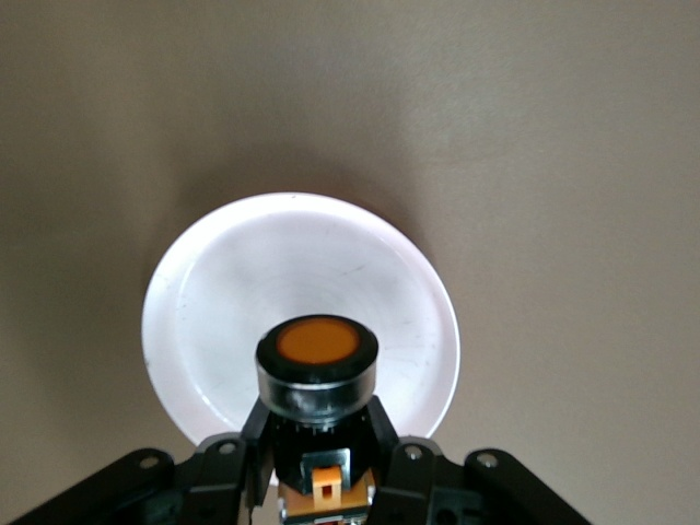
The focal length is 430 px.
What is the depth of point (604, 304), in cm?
24.2
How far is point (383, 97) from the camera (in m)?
0.224
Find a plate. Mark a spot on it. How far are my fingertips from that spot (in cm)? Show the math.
Where the fingertips would meet: at (324, 418), depth ≈ 16.4 cm
Plate: at (273, 257), depth ≈ 24.8 cm
Forward = object depth − fingertip depth = 24.8 − 16.4 = 8.4 cm
Right of the fingertips ≈ -3.5 cm
Down from the fingertips ≈ -6.4 cm
Total distance = √(forward² + right² + down²) = √(8.4² + (-3.5)² + (-6.4)²) = 11.1 cm
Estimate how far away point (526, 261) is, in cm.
23.9
